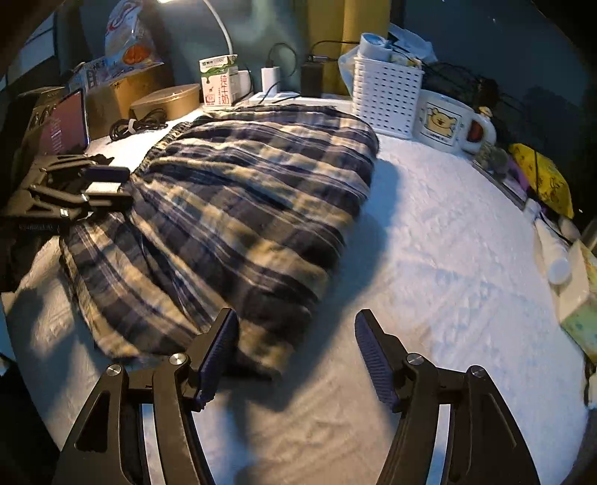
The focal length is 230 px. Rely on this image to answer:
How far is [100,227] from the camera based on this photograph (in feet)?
0.510

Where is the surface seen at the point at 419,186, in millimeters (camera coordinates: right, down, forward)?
(127, -72, 208)

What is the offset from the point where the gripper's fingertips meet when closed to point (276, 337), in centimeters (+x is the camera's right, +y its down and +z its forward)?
(-1.1, 0.3, -2.4)

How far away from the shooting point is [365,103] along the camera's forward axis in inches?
10.52

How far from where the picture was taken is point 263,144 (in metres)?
0.178

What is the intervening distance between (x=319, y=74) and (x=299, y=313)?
38.8cm

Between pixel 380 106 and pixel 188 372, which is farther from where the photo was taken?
pixel 380 106

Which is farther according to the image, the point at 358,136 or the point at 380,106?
the point at 380,106

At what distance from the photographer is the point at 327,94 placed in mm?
362

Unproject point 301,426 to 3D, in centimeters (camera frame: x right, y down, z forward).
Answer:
(0.2, 8.5, 9.2)

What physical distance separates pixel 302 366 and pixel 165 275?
99 millimetres

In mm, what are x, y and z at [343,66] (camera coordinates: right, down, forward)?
(69, -285, 254)

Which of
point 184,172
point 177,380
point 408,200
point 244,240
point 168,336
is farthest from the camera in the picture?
point 408,200

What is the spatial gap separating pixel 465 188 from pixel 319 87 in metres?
0.287

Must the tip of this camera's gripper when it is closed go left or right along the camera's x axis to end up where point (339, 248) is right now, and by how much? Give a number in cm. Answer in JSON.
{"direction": "right", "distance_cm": 2.4}

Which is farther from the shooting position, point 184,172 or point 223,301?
point 184,172

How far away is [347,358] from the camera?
11.3cm

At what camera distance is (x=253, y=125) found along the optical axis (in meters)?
0.194

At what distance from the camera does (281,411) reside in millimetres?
96

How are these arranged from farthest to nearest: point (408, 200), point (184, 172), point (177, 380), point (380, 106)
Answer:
point (380, 106) → point (408, 200) → point (184, 172) → point (177, 380)

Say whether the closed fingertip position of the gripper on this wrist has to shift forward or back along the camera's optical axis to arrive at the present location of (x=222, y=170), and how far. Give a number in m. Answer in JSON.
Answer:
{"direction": "forward", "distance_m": 0.029}

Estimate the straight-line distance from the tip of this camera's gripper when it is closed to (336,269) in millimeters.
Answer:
41

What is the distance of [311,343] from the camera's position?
118 mm

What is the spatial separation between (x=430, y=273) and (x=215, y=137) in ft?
0.736

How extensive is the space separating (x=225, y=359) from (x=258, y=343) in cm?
1.9

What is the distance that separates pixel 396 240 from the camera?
0.162 m

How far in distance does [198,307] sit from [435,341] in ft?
0.456
